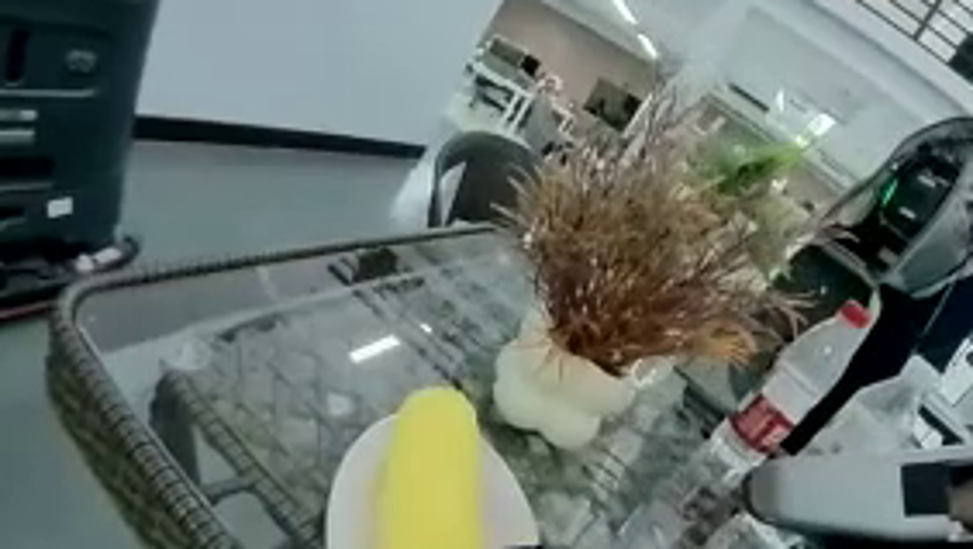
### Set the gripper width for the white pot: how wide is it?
approximately 9.5 centimeters

